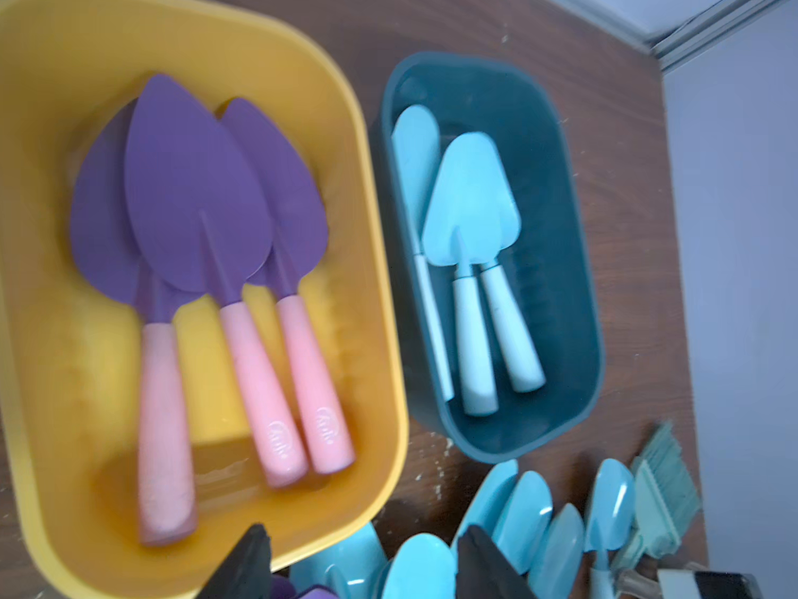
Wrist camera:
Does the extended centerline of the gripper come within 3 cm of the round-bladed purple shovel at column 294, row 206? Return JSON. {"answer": false}
